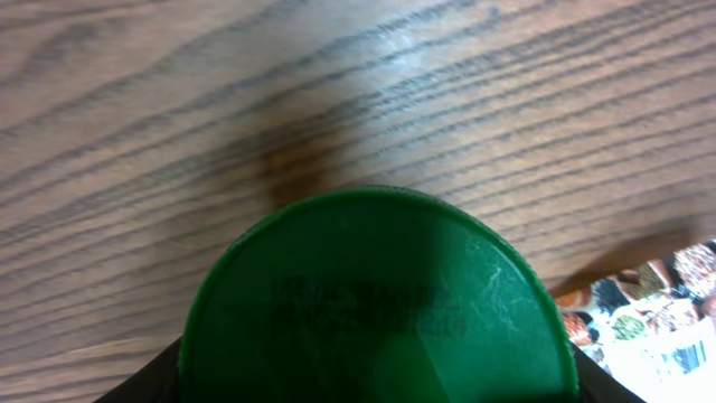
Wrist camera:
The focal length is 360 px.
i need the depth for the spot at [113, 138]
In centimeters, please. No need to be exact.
approx. 13 centimeters

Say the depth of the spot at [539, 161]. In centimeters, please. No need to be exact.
approx. 14 centimeters

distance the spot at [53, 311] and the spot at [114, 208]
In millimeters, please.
approx. 53 millimeters

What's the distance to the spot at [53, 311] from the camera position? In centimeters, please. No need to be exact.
approx. 15 centimeters

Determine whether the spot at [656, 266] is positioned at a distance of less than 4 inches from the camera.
no

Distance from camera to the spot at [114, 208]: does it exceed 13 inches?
no

